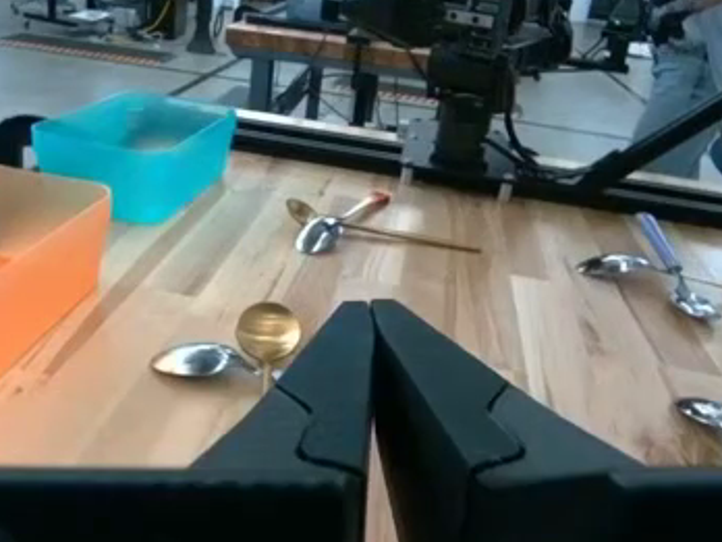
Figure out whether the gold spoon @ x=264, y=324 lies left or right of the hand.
Left

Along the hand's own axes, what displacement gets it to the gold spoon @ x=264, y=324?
Left: 0.042 metres, down: 0.155 metres, forward: 0.282 metres

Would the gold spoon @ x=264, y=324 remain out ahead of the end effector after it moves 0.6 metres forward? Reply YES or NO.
NO

